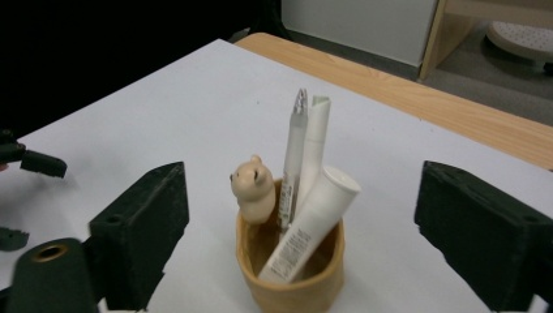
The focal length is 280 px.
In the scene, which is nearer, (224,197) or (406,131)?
(224,197)

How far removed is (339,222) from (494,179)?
195 millimetres

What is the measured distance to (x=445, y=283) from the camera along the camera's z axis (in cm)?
21.0

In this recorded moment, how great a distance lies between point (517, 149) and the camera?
0.31 meters

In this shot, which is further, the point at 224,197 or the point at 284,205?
the point at 224,197

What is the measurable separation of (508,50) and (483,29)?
0.37m

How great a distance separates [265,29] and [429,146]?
1.18m

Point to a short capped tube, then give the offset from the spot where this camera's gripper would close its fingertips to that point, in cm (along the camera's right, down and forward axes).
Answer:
(311,231), offset (1.1, 3.6, 4.8)

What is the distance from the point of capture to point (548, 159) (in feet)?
0.98

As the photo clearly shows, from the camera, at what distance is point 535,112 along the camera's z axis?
1.16 m

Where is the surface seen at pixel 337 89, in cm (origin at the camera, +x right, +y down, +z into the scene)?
(8.5, -9.3, 39.5)

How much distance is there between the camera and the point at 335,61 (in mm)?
483

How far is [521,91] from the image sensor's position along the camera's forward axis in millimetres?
1252

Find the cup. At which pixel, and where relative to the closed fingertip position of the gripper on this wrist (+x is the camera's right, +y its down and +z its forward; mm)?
[295,298], offset (2, 72, 43)

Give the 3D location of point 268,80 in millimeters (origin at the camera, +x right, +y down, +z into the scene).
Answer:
(-12, -116, 434)

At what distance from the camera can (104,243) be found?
0.210ft

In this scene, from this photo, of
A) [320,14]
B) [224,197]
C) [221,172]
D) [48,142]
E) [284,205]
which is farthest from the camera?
[320,14]

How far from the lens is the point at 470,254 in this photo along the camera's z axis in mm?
76

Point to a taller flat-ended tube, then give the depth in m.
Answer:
(314, 140), 0.177 m

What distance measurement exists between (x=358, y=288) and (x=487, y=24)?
2.06 meters
